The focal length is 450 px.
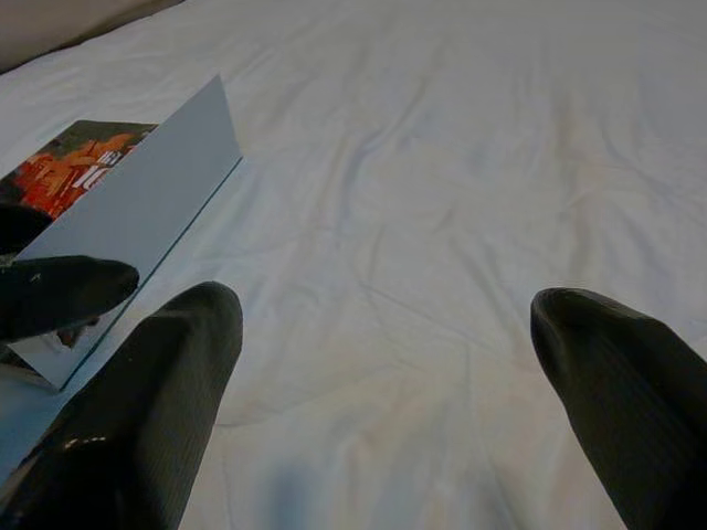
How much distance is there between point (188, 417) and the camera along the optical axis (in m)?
0.073

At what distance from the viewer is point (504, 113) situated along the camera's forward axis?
14.75 inches

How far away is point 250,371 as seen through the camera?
0.695 feet

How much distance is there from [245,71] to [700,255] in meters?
0.411

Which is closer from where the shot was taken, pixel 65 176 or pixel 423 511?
pixel 423 511

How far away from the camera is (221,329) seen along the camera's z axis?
0.091 metres

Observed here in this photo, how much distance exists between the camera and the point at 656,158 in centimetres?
32.2

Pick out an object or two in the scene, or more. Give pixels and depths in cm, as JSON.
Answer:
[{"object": "book", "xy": [77, 166], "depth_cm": 30.8}]

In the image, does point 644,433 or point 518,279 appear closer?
point 644,433

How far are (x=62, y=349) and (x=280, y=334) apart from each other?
0.101 m

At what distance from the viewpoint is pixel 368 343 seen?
21.9 centimetres

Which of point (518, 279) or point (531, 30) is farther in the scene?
point (531, 30)

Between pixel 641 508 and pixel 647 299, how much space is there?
0.651 ft

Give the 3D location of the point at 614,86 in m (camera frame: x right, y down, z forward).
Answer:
(0.241, -0.161, 0.407)

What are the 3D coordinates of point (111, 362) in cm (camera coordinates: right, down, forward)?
(-3.6, 1.5, 6.7)

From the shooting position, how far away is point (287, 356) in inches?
8.51

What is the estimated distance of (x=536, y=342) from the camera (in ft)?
0.345

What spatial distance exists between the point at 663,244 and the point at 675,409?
24.4 centimetres
